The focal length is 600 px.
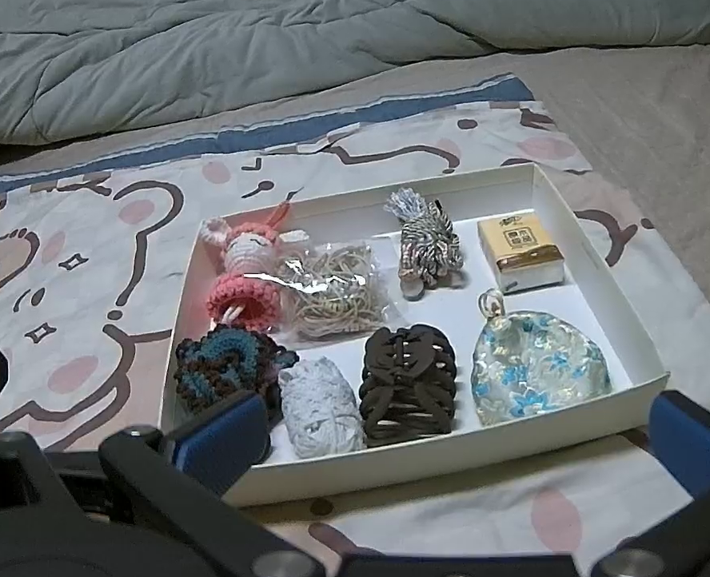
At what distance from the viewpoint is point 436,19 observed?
832mm

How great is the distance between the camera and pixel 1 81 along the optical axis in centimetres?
75.6

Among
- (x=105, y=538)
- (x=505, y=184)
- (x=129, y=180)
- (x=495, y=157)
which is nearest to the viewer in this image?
(x=105, y=538)

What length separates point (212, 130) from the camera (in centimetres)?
77.3

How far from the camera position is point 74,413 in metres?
0.43

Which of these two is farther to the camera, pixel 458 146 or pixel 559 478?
pixel 458 146

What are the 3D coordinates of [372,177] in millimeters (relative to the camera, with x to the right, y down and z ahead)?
(17, -115, 617)

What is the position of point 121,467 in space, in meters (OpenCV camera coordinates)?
(-0.035, 0.026, 0.080)

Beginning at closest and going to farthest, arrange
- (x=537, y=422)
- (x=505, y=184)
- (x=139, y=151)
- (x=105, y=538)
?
(x=105, y=538) → (x=537, y=422) → (x=505, y=184) → (x=139, y=151)

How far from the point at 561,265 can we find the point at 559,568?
1.396 feet

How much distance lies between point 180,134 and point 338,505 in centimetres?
60.6

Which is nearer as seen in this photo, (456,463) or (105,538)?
(105,538)

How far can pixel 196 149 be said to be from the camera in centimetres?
73.0

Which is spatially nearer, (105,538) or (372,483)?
(105,538)

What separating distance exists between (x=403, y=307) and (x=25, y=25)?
2.795ft

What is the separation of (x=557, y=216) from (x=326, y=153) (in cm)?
29.3

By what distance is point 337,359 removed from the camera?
440 mm

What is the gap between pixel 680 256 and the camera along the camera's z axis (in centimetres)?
48.6

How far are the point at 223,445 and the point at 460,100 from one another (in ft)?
2.31

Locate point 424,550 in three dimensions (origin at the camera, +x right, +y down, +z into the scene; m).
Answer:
(0.035, 0.152, 0.321)

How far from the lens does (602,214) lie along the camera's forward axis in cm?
49.2

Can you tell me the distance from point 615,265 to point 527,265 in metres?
0.08

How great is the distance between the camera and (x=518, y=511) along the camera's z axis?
0.33 m
